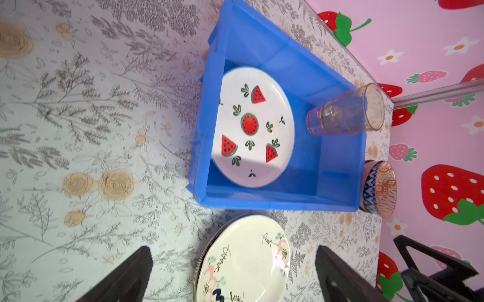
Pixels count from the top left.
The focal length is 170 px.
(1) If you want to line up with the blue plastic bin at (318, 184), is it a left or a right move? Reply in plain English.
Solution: Confirmed: right.
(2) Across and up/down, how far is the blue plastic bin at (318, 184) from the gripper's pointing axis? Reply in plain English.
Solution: The gripper should go 220 mm to the right and 163 mm down.
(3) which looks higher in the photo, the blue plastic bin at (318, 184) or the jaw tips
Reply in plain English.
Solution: In the photo, the blue plastic bin at (318, 184) appears higher than the jaw tips.
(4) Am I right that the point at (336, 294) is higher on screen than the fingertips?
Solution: No.
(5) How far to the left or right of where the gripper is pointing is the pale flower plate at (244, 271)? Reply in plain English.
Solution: Probably 20 mm to the right.
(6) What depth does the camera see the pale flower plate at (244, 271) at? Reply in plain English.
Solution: Roughly 314 mm.
